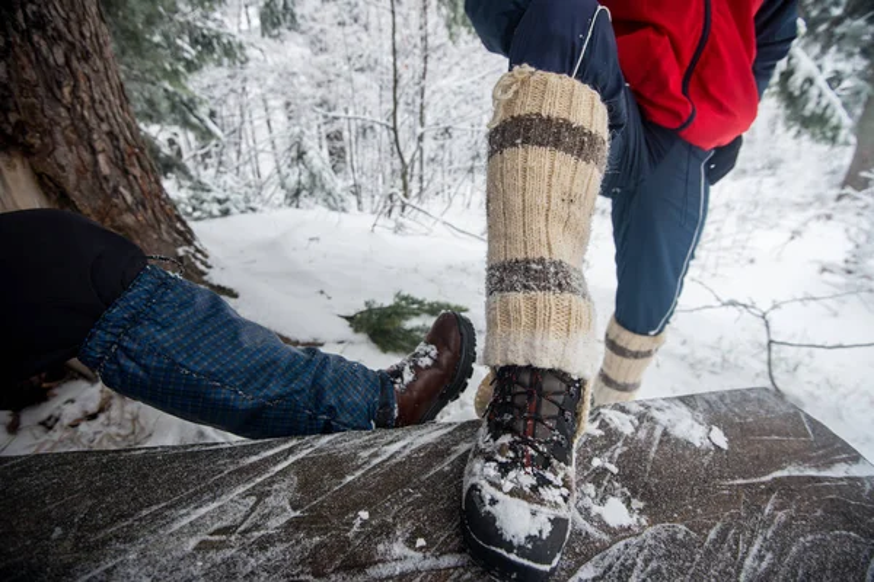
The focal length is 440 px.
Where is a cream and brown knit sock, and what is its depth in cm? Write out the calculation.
Position in the image: (542, 220)
Edge pixels: (536, 365), (545, 74)
Apparent span = √((545 - 536)² + (365 - 74)²) = 291 px
Physical span ≈ 31.8 cm
Distance = focal length · physical span / apparent span = 440 · 31.8 / 291 = 48.1 cm
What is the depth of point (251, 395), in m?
0.51
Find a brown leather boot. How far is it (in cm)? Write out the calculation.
Position in the image: (434, 370)
Edge pixels: (399, 425), (466, 317)
Apparent span = √((466 - 399)² + (425 - 317)²) = 127 px
Physical span ≈ 19.0 cm
Distance = focal length · physical span / apparent span = 440 · 19.0 / 127 = 65.8 cm
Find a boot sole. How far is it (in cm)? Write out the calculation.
Position in the image: (459, 370)
Edge pixels: (430, 421), (472, 325)
Apparent span = √((472 - 430)² + (421 - 325)²) = 105 px
Physical span ≈ 16.2 cm
Distance = focal length · physical span / apparent span = 440 · 16.2 / 105 = 67.9 cm
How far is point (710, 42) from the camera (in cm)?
60.7
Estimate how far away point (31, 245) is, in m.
0.44
